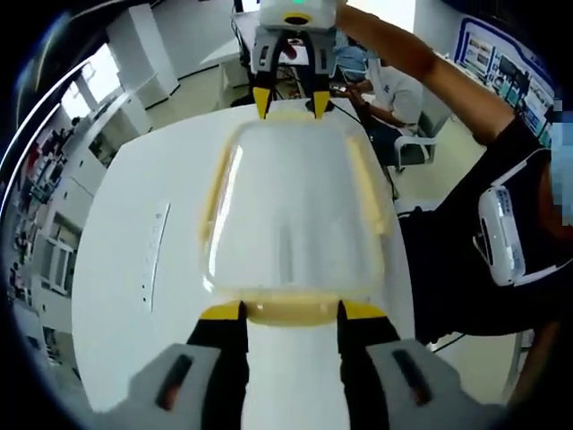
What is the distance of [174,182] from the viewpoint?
1.585 feet

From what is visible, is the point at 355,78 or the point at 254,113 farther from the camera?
the point at 355,78

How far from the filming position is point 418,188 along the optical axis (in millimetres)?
1241

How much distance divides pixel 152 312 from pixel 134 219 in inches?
11.69

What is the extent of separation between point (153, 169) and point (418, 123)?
1.33 meters

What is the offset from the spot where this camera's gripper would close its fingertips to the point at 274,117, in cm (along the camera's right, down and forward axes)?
(-1.9, -17.4, 9.6)

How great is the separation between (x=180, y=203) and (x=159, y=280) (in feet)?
0.68

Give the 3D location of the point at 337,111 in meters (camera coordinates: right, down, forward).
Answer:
(0.160, -0.356, 0.573)

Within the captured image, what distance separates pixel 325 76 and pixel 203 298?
1.395ft

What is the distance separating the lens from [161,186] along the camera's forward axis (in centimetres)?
48.3

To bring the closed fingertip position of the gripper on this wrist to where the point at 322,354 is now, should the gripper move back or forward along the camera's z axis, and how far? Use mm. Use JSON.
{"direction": "forward", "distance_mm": 140}

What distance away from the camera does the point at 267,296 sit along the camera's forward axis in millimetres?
109

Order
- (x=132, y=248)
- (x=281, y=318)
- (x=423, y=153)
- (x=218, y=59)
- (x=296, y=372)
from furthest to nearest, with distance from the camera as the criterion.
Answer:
(x=218, y=59) → (x=423, y=153) → (x=132, y=248) → (x=296, y=372) → (x=281, y=318)

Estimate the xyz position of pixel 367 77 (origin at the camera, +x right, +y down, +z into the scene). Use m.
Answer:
(0.489, -0.871, 0.897)

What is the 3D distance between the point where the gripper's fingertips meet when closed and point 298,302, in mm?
19

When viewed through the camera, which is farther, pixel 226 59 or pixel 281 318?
pixel 226 59

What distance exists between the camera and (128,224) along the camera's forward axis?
0.43m

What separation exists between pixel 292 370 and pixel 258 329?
10.3 cm

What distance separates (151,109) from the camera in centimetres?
260.8

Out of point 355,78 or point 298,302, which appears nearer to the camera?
point 298,302

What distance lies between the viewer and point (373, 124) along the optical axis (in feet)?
2.82

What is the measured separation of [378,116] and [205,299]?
106.7 centimetres

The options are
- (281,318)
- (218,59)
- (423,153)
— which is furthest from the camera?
(218,59)

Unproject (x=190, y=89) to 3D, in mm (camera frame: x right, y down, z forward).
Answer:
(-1954, -2430, 2685)

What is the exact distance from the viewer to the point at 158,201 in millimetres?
458

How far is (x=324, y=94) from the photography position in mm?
192

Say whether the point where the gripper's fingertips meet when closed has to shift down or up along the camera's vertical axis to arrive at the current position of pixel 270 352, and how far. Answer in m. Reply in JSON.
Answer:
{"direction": "down", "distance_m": 0.198}
